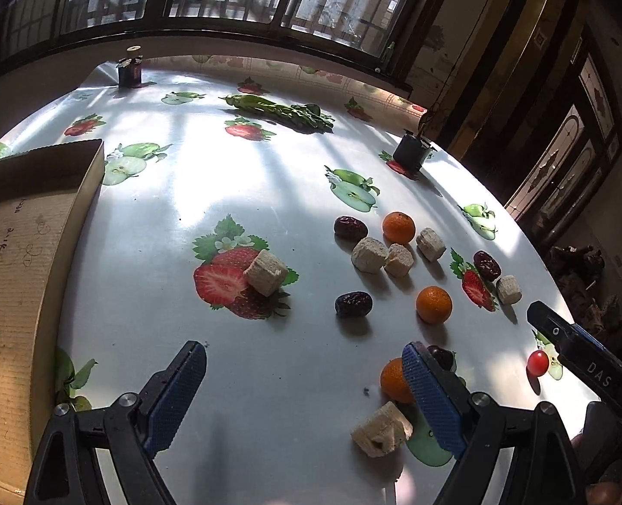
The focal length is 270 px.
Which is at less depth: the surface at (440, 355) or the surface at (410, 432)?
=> The surface at (410, 432).
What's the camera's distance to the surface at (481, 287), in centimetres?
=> Approximately 27.5 centimetres.
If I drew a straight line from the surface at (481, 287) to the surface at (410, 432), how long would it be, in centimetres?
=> Approximately 23.3 centimetres.
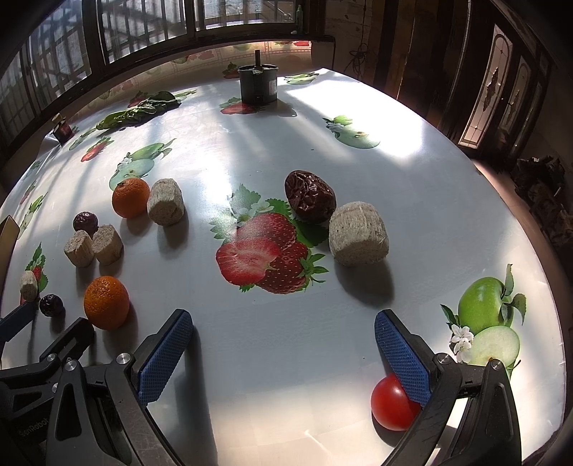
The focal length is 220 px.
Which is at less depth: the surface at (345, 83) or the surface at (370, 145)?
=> The surface at (370, 145).
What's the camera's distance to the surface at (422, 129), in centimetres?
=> Approximately 16.9 centimetres.
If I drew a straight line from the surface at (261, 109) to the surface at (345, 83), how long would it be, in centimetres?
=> Approximately 15.7 centimetres.
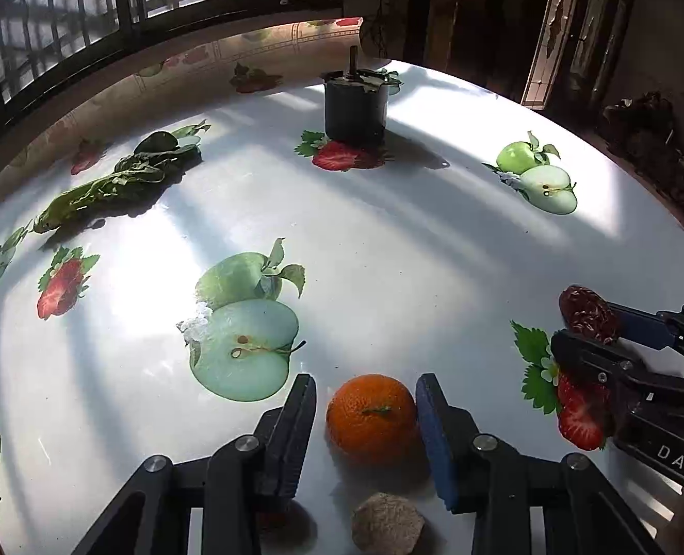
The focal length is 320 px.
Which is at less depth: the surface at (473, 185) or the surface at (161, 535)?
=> The surface at (161, 535).
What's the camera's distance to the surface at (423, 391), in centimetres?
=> Approximately 10.4 centimetres.
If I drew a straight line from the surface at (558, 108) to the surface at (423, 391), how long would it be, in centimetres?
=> Approximately 331.8 centimetres.
